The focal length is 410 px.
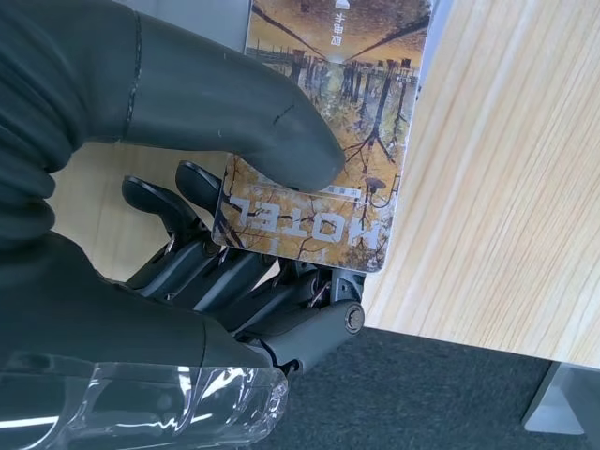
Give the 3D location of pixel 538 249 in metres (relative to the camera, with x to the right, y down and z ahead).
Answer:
(0.129, 0.013, 0.208)

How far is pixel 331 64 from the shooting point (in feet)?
0.398

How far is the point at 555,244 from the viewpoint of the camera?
20.8cm

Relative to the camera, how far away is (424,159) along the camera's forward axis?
0.601 feet

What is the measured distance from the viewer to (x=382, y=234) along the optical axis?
129 millimetres

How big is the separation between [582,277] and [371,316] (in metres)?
0.126

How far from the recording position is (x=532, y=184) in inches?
7.63

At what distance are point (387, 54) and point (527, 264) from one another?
152 millimetres

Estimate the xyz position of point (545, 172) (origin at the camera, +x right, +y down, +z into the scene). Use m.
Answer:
(0.122, -0.026, 0.192)

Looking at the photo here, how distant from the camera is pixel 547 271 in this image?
0.214 m

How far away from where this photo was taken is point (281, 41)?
0.122m

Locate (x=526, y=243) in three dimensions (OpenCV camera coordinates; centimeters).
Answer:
(12.0, 1.0, 20.5)

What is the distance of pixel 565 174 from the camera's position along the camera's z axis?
0.636 feet

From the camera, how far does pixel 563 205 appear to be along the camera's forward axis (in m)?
0.200
